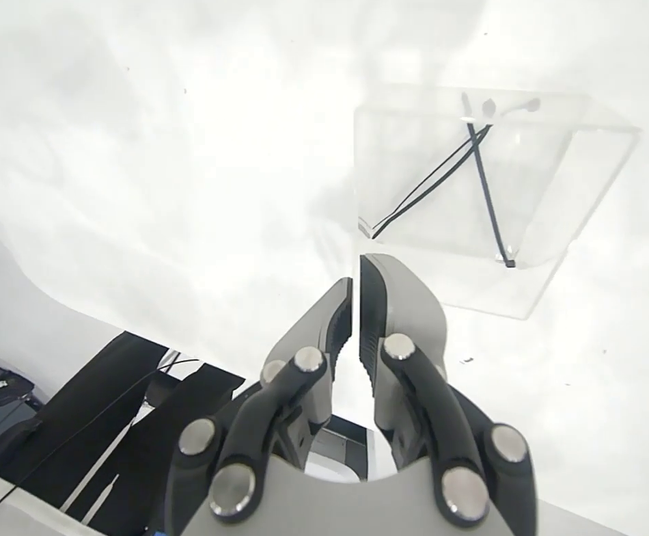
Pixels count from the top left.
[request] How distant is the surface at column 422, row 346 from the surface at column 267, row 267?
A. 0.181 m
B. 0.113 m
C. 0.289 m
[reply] A
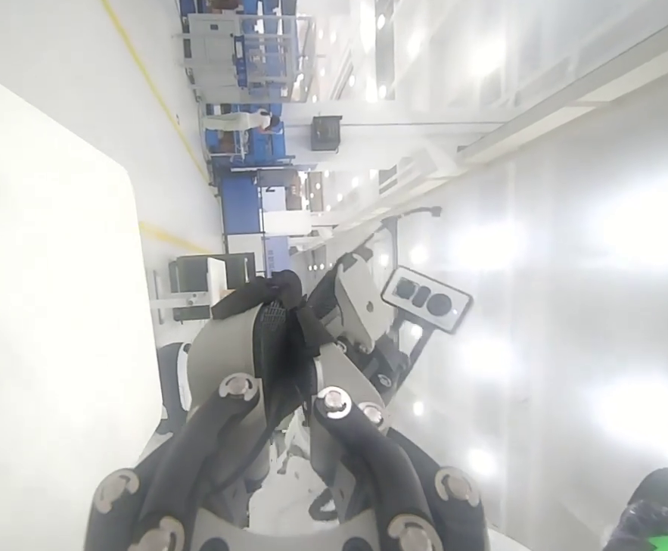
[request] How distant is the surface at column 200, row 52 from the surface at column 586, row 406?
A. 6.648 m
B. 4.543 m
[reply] A
